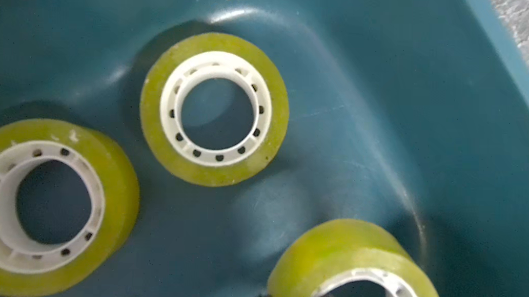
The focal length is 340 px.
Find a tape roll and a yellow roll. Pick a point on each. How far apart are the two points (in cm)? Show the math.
Tape roll: pixel (13, 265), depth ~ 9.9 cm
Yellow roll: pixel (201, 58), depth ~ 11.5 cm
Offset in the image plane ~ 7.7 cm
Depth offset = 11.5 - 9.9 = 1.6 cm
Distance = sqrt(offset in the image plane**2 + depth offset**2) = sqrt(7.7**2 + 1.6**2) = 7.9 cm
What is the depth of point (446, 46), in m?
0.098
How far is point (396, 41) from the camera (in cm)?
11.2
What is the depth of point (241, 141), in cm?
11.8
